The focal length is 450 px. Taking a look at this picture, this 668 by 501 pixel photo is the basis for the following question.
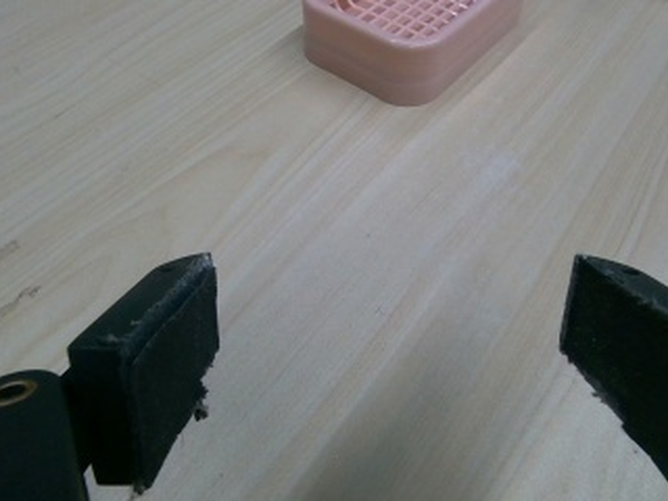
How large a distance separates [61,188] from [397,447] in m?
0.190

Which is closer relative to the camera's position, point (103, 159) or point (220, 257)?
point (220, 257)

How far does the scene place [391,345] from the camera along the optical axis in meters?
0.174

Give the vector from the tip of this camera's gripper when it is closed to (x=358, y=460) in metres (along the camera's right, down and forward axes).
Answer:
(-0.006, 0.064, 0.040)

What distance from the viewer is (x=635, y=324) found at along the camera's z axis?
75 millimetres

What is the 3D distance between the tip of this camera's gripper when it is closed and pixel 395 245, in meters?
0.085

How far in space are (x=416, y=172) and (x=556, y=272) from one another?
77 millimetres

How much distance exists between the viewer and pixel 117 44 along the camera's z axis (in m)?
0.273

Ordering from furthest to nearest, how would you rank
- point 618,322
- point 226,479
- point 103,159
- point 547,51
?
1. point 547,51
2. point 103,159
3. point 226,479
4. point 618,322

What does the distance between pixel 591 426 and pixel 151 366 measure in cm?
15.4

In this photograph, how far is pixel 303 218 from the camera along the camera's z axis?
0.672ft

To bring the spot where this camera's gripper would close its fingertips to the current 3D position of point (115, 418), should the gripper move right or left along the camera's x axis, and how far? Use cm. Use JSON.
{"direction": "left", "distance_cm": 4.5}

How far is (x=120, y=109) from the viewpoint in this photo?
0.801 feet

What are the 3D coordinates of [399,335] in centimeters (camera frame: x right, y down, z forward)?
(2.6, 3.3, 17.6)

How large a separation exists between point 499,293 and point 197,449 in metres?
0.129

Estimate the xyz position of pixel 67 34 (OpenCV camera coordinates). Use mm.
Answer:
(-161, -131, 279)

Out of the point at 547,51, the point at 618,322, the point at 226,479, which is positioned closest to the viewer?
the point at 618,322

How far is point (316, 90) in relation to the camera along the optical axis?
0.247m

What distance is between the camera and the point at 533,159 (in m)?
0.218

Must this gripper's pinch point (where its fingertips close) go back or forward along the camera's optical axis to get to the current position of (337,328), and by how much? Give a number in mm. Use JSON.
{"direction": "forward", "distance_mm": 65}

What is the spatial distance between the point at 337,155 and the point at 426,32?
0.074m

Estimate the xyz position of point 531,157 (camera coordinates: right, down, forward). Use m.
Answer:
(0.097, -0.046, 0.218)

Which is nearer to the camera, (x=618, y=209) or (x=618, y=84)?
(x=618, y=209)

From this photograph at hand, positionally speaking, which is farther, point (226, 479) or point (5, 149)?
point (5, 149)

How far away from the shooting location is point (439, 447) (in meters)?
0.154

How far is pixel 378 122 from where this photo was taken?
234mm

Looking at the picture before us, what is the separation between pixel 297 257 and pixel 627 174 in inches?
6.40
